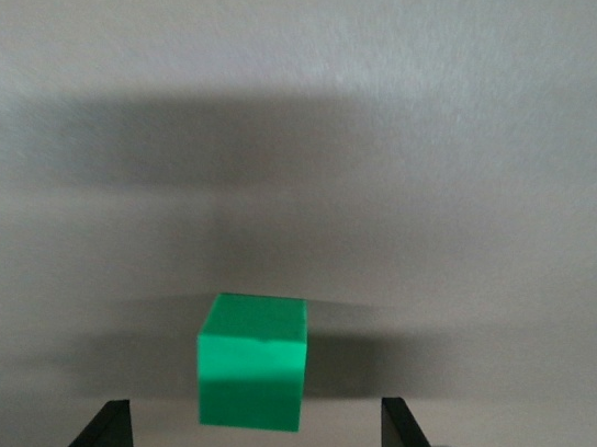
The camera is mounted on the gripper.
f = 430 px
green cube position in the image	(251, 360)
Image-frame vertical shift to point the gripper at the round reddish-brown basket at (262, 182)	No round reddish-brown basket in view
